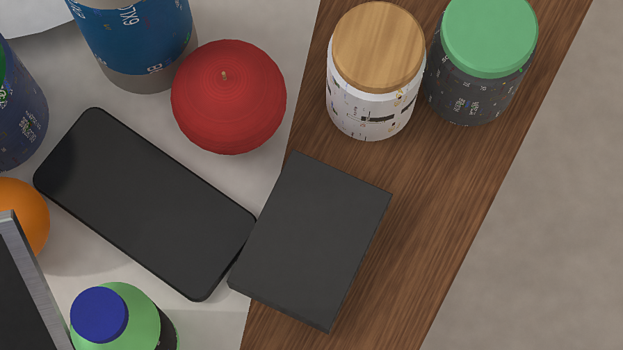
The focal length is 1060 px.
1. Find the depth of the box at (309, 241).
A) 20.1 inches
B) 28.4 inches
C) 40.0 inches
D) 14.3 inches
B
2. Work out how far the spot at pixel (225, 232) is from the camera's viewpoint.
A) 13.4 inches
B) 29.2 inches
B
3. From where this photo was taken, how far away is the jar at (374, 70)?
A) 26.1 inches
B) 42.8 inches
A
4. is the phone at (145, 203) more distant from the lens than the bottle at (119, 320)
A) Yes
B) No
A
5. At what distance from the camera does the spot at pixel (325, 51) appear?
A) 7.8 inches
B) 19.6 inches
C) 12.4 inches
D) 31.0 inches
D
6. I'd like the distance from the camera to the spot at pixel (384, 156).
A) 48.0 inches
B) 18.9 inches
C) 30.1 inches
C
7. Say the depth of the spot at pixel (409, 32).
A) 13.1 inches
B) 26.4 inches
B
